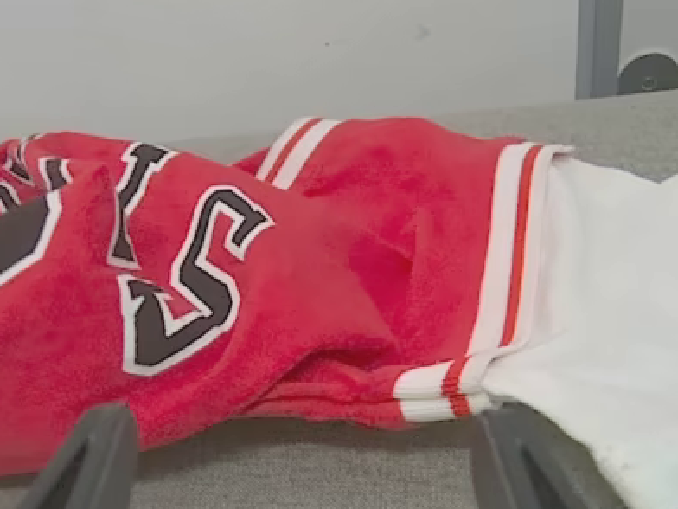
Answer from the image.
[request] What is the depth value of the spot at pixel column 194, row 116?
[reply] 62.3 centimeters
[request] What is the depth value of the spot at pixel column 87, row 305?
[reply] 18.4 centimeters
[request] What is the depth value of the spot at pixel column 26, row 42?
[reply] 59.2 centimeters
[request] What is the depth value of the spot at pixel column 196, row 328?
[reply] 19.3 centimeters
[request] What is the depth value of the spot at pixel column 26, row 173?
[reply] 23.8 centimeters
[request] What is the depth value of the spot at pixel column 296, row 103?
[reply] 61.2 centimeters
